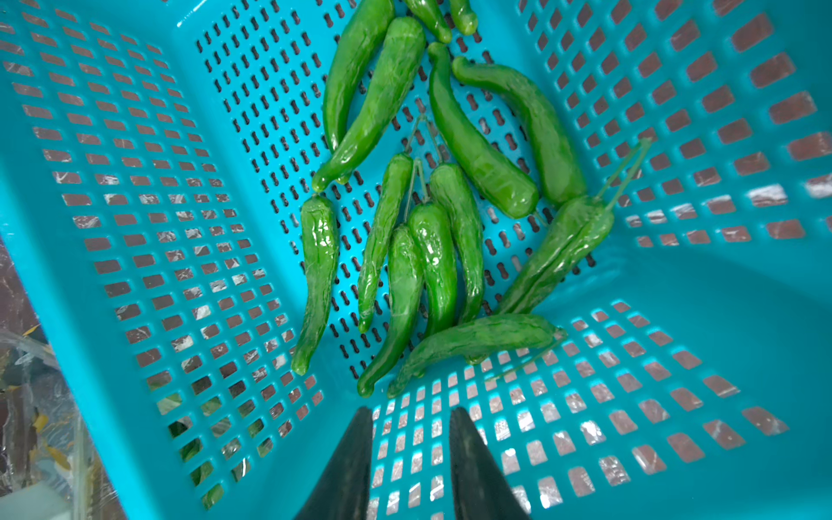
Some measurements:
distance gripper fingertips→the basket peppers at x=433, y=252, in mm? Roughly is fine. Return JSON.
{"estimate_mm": 79}

